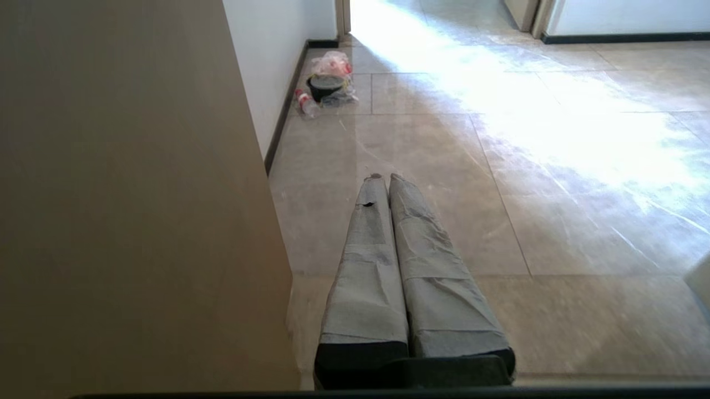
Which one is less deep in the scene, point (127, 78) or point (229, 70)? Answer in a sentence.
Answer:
The nearer one is point (127, 78).
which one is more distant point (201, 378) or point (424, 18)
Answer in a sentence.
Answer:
Point (424, 18) lies farther out.
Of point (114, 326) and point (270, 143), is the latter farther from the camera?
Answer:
yes
